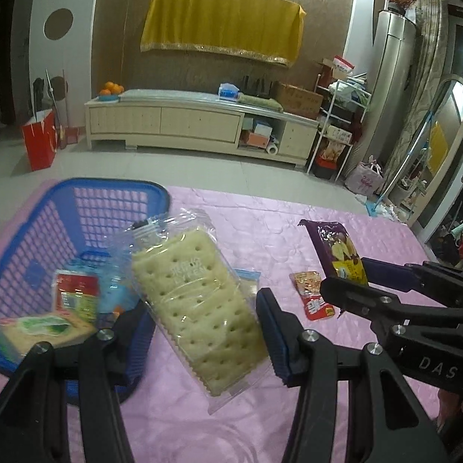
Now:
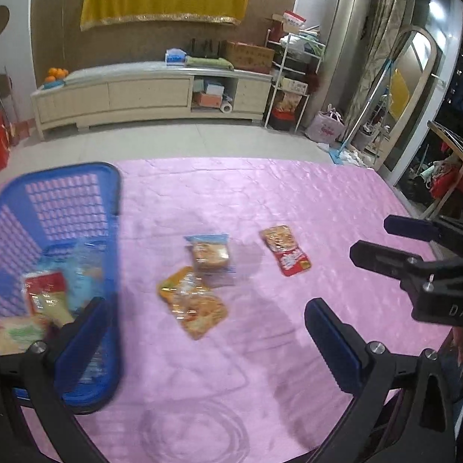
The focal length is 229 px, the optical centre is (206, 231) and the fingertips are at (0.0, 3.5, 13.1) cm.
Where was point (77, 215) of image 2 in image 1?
[119, 228]
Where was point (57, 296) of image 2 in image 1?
[86, 297]
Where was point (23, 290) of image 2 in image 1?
[53, 284]
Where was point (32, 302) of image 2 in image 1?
[60, 297]
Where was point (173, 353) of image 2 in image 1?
[187, 375]
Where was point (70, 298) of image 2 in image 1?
[101, 301]
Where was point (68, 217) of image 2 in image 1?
[109, 228]
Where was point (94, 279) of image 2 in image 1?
[127, 289]
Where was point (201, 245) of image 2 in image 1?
[234, 278]
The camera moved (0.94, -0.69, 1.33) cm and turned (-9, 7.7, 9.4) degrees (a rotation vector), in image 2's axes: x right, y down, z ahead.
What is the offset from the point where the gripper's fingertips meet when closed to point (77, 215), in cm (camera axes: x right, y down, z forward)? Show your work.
Same point in image 1: (119, 228)
Lens distortion: too large to triangulate
Depth by eye: about 28.6 cm
Right of the camera: about -18.3 cm
Down from the camera: about -2.2 cm
Offset = (right, down, depth) - fingertips = (-18.3, -2.2, 28.6) - (0.0, 3.5, 13.1) = (-18.3, -5.7, 15.5) cm
Between the fingers? no
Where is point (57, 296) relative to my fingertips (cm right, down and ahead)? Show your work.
Same point in image 1: (86, 297)
Lens distortion: large, but it mostly cancels out here
Corrected for the turn = (86, 297) rotated by (9, -7.7, -9.4) degrees = (60, 285)
Disparity in y = 285 - 296 = -11 px
Pixels from centre = 285 - 231 = 54 px
Depth = (focal length * move down - pixels from centre * move ahead) / disparity = (229 * (-0.69) - 54 * 1.33) / (-11) = (-158.01 - 71.82) / (-11) = -229.83 / (-11) = 20.9 cm
Right of the camera: about -16.7 cm
Down from the camera: about 7.3 cm
Offset = (right, down, depth) - fingertips = (-16.7, 7.3, 20.9) - (0.0, 3.5, 13.1) = (-16.7, 3.8, 7.8) cm
Between the fingers? no
